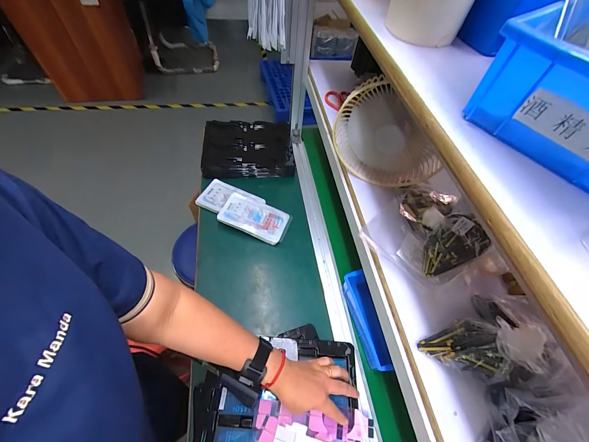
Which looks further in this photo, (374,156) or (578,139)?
(374,156)

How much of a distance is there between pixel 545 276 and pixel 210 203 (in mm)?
706

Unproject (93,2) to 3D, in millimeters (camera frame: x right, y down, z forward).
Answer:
(-1138, -1234, 1512)

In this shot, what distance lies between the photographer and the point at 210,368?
461 mm

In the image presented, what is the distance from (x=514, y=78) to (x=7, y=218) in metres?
0.36

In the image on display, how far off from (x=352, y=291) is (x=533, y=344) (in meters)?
0.34

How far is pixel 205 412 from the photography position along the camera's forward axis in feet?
1.52

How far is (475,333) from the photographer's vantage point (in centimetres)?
32.0

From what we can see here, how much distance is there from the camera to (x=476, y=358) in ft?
1.04

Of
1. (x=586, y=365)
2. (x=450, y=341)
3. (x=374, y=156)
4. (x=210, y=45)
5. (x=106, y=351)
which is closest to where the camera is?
(x=586, y=365)

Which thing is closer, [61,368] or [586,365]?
[586,365]

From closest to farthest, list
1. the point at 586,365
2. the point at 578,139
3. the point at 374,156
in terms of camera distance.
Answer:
1. the point at 586,365
2. the point at 578,139
3. the point at 374,156

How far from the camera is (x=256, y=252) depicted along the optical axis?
2.213 feet

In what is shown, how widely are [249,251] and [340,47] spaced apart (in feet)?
7.82

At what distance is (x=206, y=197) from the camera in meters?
0.75

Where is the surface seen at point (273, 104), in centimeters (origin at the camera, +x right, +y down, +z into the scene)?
(-16.7, -90.4, 208.7)

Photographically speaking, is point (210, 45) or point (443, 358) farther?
point (210, 45)

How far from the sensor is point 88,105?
6.396 ft

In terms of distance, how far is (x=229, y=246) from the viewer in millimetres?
677

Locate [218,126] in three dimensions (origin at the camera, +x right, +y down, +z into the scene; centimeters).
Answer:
(-25.4, -31.5, 89.3)

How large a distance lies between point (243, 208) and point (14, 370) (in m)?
0.55

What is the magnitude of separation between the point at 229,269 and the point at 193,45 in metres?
2.34

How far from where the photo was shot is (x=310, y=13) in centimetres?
64.4
